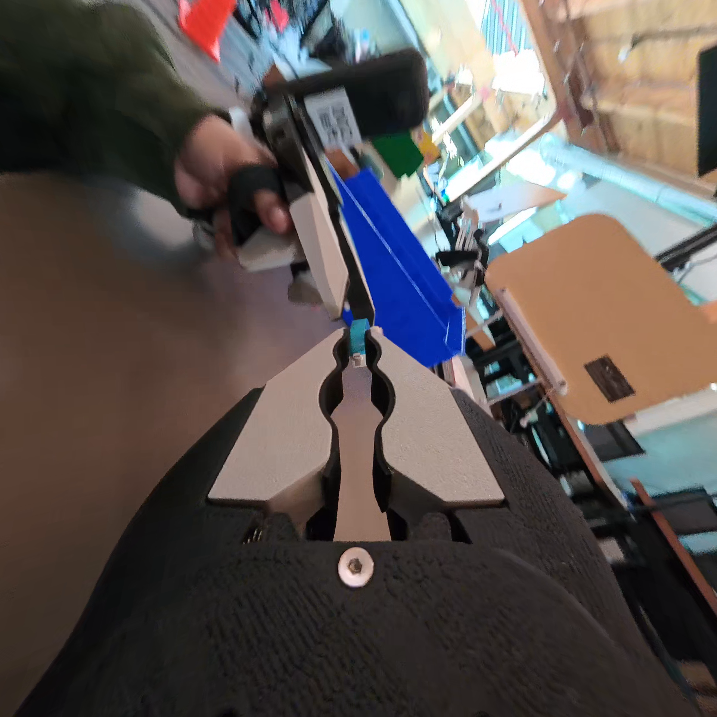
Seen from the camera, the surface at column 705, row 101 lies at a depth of 0.54 metres.
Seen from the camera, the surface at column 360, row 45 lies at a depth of 4.29 metres.
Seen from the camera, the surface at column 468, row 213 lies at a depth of 0.93 metres.
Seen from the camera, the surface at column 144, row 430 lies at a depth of 0.16 metres.
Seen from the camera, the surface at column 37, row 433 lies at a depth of 0.13 metres.
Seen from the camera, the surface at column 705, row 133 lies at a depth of 0.57 metres.
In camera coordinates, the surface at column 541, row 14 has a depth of 4.23 metres.
